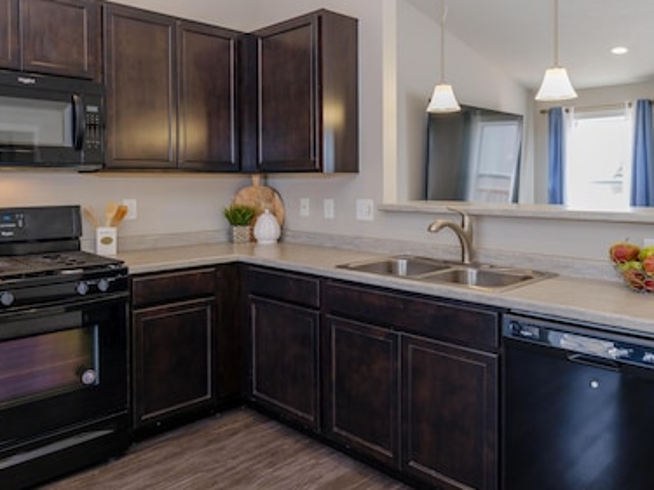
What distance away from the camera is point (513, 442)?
2.16 meters

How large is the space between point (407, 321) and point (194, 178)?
6.32 feet

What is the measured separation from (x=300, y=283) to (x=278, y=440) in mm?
826

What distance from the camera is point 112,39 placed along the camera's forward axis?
10.2 ft

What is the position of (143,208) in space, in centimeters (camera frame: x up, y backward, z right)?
(21, -366, -108)

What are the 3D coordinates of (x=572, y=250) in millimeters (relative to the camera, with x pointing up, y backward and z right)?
(-25, -2676, 1037)

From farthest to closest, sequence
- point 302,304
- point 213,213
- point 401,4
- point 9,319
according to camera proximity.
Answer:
point 401,4 > point 213,213 > point 302,304 > point 9,319

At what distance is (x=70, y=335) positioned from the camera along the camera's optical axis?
270cm

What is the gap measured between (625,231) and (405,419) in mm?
1155

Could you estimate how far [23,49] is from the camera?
2.80 meters

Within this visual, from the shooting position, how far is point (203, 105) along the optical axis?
3532 mm

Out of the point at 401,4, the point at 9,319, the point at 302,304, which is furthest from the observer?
the point at 401,4

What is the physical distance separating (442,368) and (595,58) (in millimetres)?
5272

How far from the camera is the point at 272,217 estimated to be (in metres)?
3.99

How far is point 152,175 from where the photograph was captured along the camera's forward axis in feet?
12.1

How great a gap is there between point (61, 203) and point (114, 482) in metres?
1.50

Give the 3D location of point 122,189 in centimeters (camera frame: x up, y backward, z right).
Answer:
(32, -357, -117)

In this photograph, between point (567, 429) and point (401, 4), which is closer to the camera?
point (567, 429)

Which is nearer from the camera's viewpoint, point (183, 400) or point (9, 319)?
point (9, 319)

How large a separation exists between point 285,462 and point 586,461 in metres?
1.43

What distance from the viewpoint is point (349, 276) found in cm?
279

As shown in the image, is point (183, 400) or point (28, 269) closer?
point (28, 269)

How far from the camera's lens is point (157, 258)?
3218 mm
